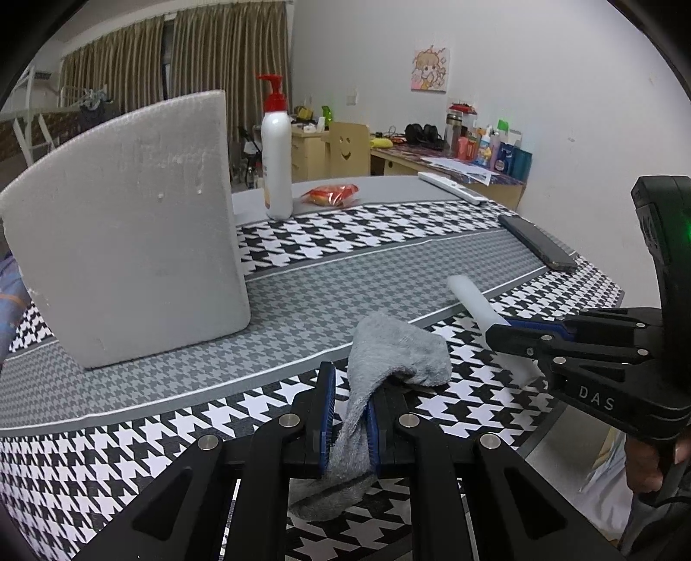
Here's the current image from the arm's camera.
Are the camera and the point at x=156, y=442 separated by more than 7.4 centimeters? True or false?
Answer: true
